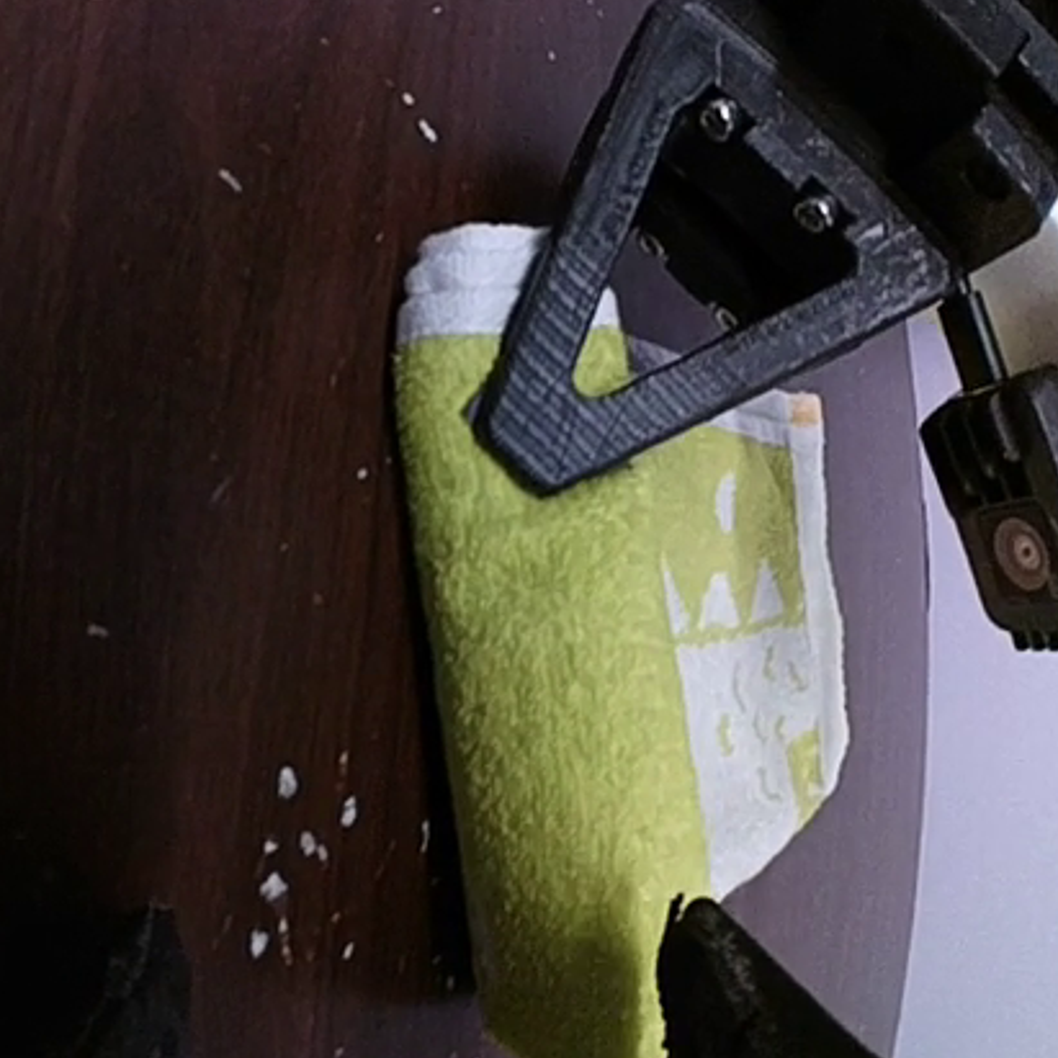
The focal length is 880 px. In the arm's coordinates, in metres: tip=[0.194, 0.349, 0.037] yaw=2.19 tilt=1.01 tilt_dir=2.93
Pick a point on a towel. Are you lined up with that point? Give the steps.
Towel: pixel (639, 629)
Going straight down, the gripper lands at: (278, 909)
Offset right in the image ≈ 0.038 m
Offset up in the image ≈ 0.038 m
Image right, in the arm's axes = (cos(yaw), sin(yaw)) = (cos(2.19), sin(2.19)) = (-0.580, 0.814)
Image up, in the arm's axes = (-sin(yaw), cos(yaw)) = (-0.814, -0.580)
Move = offset right × image right + offset up × image up = 0.038 × (-0.580, 0.814) + 0.038 × (-0.814, -0.580) = (-0.053, 0.009) m
Goal = tip + move = (0.194, 0.349) + (-0.053, 0.009) = (0.141, 0.358) m
Length of the move = √((-0.053)² + 0.009²) = 0.054 m
Lined up (within 0.02 m)? 0.054 ≥ 0.02, so no
